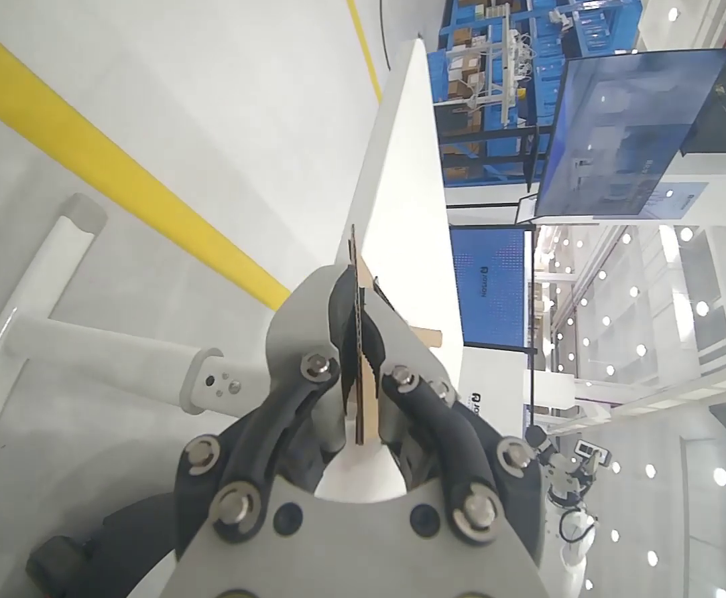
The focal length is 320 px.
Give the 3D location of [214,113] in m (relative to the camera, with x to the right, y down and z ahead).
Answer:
(-0.382, -0.476, 0.793)

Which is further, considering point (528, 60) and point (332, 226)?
point (528, 60)

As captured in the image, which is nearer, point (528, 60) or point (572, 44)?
point (528, 60)

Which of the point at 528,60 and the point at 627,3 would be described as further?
the point at 627,3

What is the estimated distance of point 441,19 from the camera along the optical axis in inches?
145.39

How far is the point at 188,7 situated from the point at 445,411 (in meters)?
1.026

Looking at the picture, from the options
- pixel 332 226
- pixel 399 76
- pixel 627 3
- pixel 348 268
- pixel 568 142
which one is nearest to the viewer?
pixel 348 268

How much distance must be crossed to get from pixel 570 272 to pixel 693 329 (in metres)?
2.171

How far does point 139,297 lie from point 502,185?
139.69 inches

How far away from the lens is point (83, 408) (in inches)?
21.62

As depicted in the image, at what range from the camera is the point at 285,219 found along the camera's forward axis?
1.119 m

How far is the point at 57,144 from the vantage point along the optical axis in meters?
0.495

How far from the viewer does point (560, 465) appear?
0.657m

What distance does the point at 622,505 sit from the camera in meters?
5.109

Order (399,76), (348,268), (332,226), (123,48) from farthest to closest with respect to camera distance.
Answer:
(332,226) → (123,48) → (399,76) → (348,268)

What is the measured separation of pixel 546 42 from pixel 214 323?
4.092 meters

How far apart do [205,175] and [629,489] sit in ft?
23.996

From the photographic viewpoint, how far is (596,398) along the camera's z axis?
5162mm

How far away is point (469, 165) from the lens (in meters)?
2.721

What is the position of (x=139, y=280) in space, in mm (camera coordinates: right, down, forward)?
(-464, -39, 649)

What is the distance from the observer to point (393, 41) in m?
2.106

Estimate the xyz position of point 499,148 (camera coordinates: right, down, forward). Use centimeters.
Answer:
(117.5, -129.6, 272.1)

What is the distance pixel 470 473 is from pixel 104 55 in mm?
849
